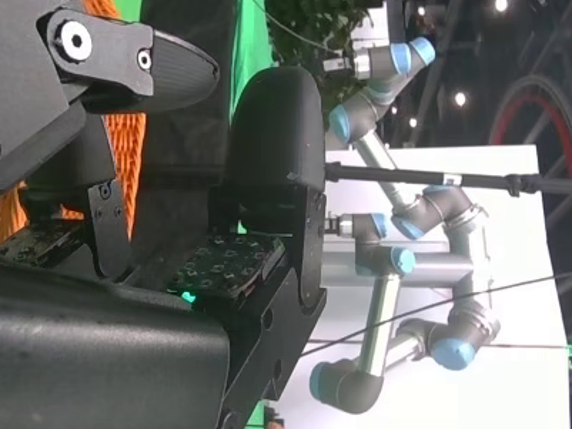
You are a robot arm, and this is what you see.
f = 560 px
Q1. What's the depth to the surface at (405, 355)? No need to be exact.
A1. About 1.8 metres from the camera.

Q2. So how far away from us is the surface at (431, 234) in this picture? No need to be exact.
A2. The depth is 1.9 metres.

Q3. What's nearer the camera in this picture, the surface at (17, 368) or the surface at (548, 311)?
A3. I'd say the surface at (17, 368).

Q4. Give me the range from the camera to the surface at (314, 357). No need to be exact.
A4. About 2.1 metres from the camera.

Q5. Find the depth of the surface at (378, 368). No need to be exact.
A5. It's 1.5 metres away.

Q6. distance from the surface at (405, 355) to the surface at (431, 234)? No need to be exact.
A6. It's about 0.4 metres.

